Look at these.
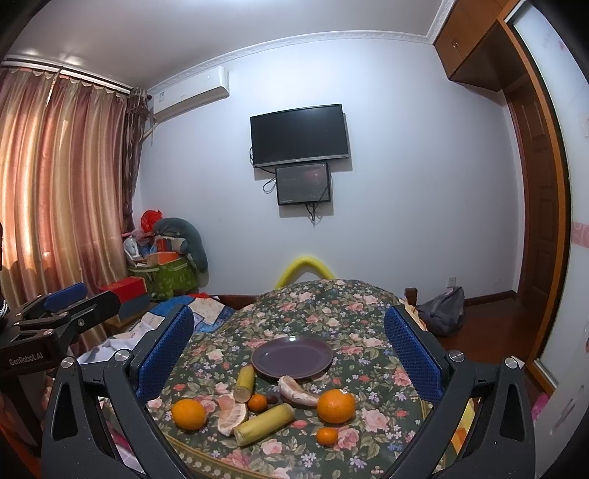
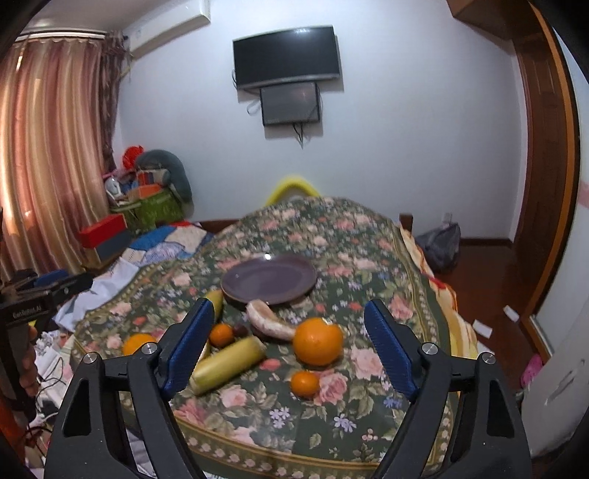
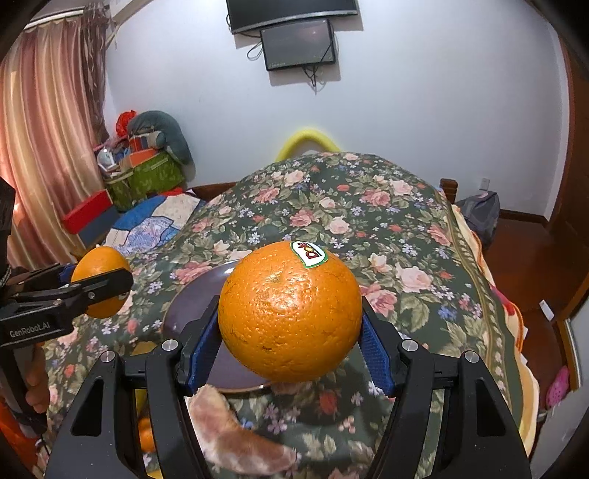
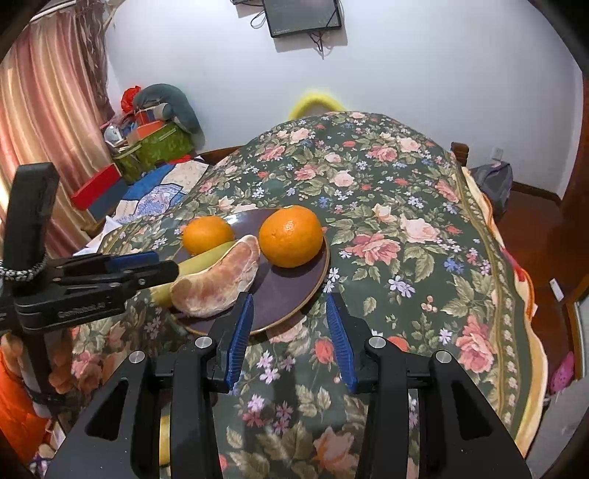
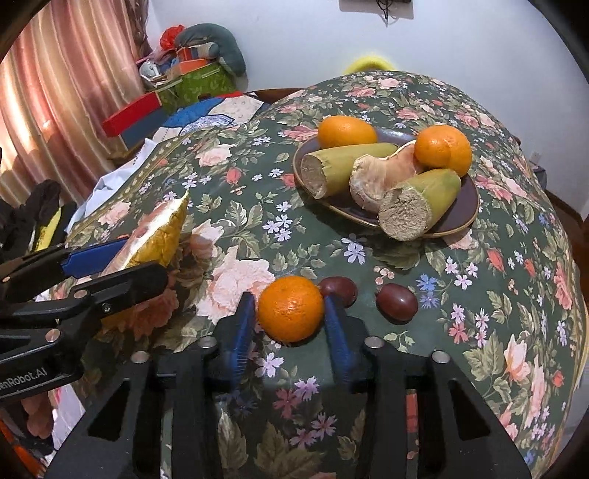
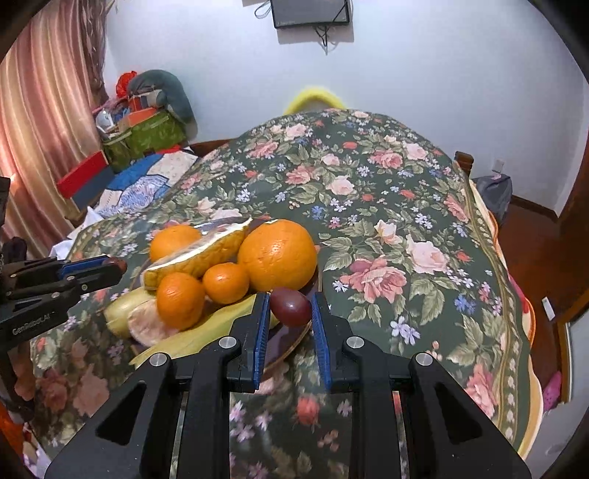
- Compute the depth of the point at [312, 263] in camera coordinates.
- About 18 cm
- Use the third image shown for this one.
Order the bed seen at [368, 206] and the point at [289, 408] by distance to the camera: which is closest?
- The point at [289, 408]
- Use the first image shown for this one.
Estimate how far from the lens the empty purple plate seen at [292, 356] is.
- About 52 cm
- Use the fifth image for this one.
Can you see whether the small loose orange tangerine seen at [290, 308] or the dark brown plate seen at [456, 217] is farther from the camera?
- The dark brown plate
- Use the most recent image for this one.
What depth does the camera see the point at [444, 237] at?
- About 24 cm
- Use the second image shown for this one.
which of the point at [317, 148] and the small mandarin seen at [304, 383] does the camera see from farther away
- The point at [317, 148]
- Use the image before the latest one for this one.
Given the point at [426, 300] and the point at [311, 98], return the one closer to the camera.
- The point at [426, 300]
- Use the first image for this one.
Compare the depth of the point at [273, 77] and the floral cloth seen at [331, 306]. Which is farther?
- The point at [273, 77]
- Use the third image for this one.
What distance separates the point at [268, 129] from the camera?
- About 131 cm
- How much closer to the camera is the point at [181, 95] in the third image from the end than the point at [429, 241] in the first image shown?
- 33 cm
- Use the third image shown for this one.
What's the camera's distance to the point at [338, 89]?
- About 106 cm
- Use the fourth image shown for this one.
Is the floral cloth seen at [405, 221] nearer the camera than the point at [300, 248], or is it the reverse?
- The point at [300, 248]
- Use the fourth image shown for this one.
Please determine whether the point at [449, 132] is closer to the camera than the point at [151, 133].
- Yes
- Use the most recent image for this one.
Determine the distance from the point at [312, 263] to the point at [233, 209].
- About 19 cm
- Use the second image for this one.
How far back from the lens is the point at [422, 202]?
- About 152 cm
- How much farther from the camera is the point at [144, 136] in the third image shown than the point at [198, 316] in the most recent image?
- 115 cm
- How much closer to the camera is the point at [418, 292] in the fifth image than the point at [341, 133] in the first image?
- 137 cm
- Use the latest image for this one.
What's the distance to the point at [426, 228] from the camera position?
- About 24 cm
